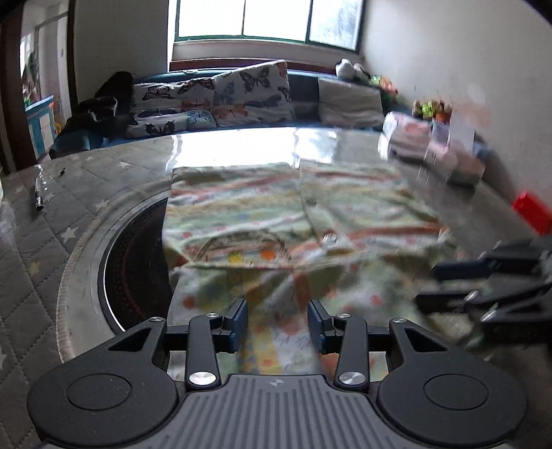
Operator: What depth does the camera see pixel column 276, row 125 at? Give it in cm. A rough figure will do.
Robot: Approximately 163 cm
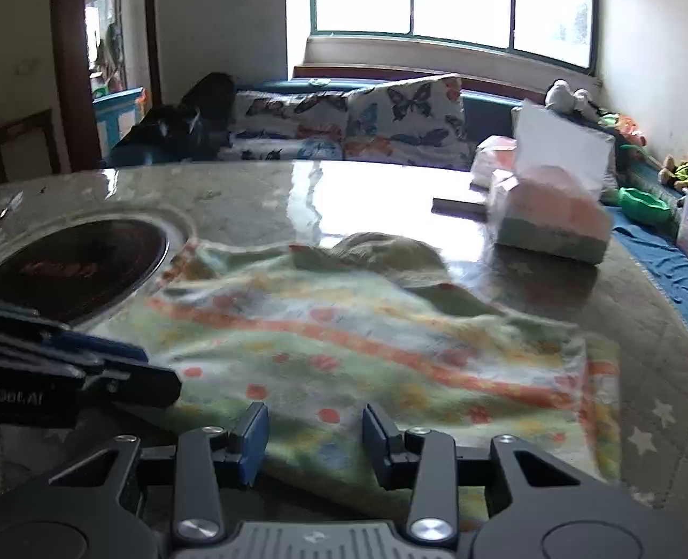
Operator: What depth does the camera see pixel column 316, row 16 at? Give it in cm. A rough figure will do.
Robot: Approximately 237 cm
